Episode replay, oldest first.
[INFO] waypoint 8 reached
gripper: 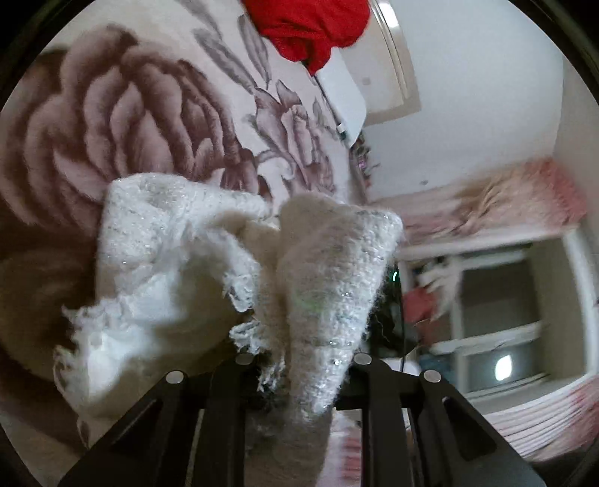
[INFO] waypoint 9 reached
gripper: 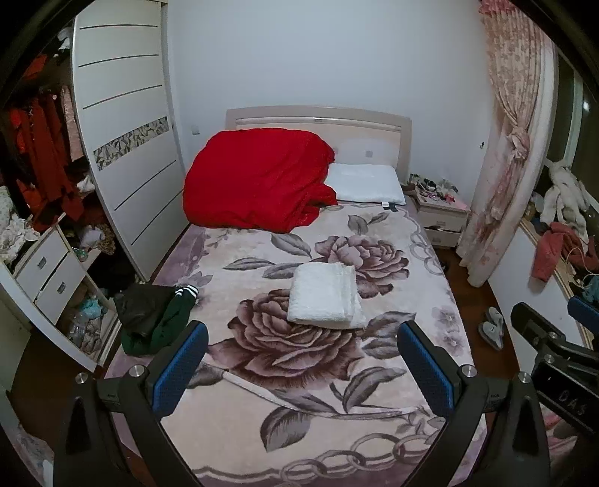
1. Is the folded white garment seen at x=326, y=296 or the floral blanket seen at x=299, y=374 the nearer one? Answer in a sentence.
The closer one is the floral blanket.
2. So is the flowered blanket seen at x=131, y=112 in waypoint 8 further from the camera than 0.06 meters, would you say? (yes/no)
Yes
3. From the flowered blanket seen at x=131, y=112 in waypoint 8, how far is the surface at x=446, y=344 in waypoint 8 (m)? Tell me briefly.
About 2.17 meters.
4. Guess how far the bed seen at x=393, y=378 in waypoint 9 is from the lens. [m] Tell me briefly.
Roughly 0.61 meters.
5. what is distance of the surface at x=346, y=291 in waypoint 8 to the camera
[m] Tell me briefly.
0.07 meters from the camera.
